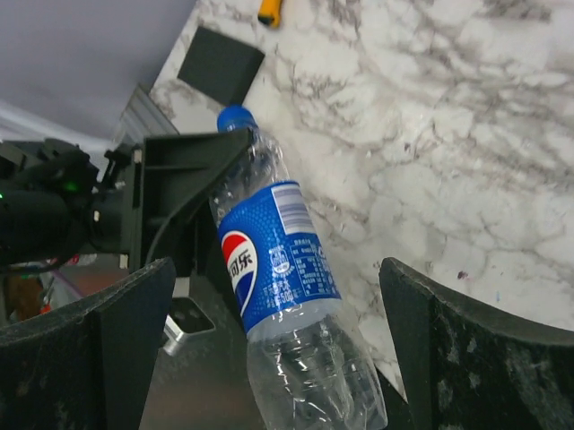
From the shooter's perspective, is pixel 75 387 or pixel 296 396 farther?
pixel 296 396

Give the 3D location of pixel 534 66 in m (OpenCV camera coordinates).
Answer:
(0.236, -0.145, 0.334)

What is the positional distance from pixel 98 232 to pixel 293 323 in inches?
7.60

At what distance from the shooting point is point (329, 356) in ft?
0.569

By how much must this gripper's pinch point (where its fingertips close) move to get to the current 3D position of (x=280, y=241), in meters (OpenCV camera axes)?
(0.001, -0.006, 0.046)

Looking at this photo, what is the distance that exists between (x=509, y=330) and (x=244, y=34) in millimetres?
606

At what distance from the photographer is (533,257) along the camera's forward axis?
321mm

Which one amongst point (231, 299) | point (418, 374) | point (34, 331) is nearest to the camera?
point (34, 331)

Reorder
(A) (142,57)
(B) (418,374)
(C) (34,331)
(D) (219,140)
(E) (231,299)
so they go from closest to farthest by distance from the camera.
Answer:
(C) (34,331), (B) (418,374), (D) (219,140), (E) (231,299), (A) (142,57)

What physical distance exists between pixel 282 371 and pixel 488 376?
0.120 m

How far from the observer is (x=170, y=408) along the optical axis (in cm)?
57.4

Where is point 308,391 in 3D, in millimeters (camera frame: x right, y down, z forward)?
(9, 83, 167)

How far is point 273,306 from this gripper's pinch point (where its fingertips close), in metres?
0.042

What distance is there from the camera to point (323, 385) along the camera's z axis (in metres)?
0.168

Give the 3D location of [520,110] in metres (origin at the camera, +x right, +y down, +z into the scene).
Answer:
(0.224, -0.104, 0.337)

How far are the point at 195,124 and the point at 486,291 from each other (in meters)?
0.514

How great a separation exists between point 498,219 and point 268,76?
14.62 inches

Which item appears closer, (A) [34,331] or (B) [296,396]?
(A) [34,331]

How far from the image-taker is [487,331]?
68mm

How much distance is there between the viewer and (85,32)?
0.622m

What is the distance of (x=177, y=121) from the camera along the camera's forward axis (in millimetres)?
650

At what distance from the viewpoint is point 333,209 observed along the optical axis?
44.6 cm

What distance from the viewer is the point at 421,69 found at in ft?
1.301

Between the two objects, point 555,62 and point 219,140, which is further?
point 555,62

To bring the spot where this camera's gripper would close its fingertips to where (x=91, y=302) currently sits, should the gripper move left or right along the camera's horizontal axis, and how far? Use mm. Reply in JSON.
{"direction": "left", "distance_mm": 49}

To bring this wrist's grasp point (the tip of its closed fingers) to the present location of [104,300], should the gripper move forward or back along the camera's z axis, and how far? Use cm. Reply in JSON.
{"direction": "back", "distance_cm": 5.2}

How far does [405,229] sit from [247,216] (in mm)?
239
